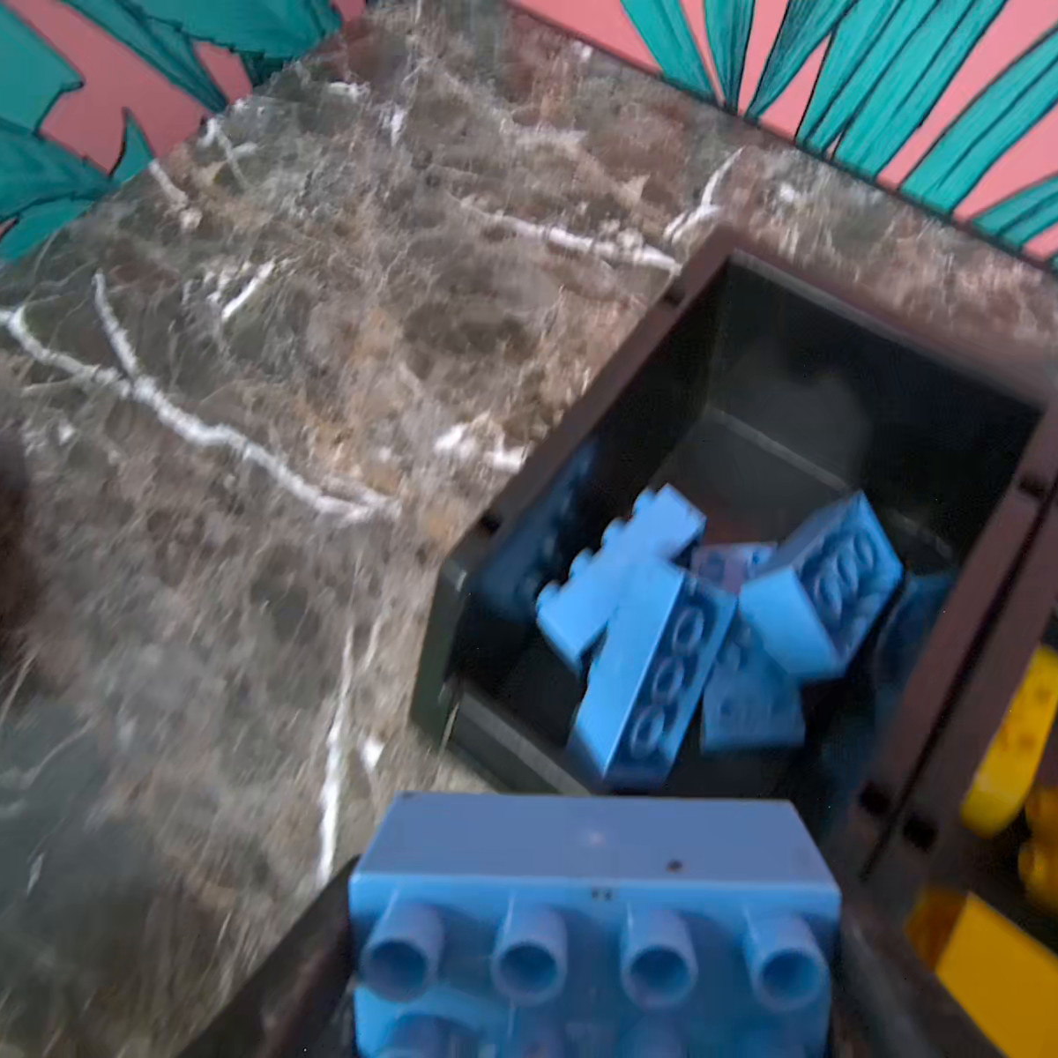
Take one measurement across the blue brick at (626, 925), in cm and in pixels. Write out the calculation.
True size ≈ 6.2 cm
Opposite edges: (353, 925), (837, 925)
Apparent size = 837 - 353 = 484 px
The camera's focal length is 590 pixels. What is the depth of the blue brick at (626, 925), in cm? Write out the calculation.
Distance = focal length × true size / apparent size = 590 × 6.2 / 484 = 7.6 cm
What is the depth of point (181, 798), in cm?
22.0
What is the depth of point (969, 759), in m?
0.13
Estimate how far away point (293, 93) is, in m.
0.37
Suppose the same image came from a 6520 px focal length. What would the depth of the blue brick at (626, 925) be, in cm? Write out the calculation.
Distance = focal length × true size / apparent size = 6520 × 6.2 / 484 = 83.5 cm
